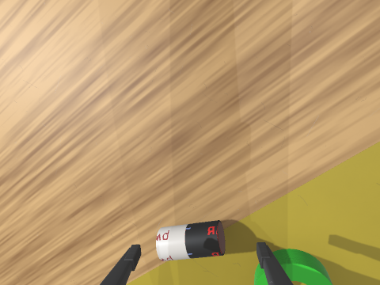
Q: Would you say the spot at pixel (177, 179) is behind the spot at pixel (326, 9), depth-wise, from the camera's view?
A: yes
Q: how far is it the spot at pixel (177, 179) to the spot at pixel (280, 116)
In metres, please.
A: 0.097
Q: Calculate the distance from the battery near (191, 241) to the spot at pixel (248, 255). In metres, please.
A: 0.054
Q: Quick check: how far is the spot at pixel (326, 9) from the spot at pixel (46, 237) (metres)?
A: 0.310
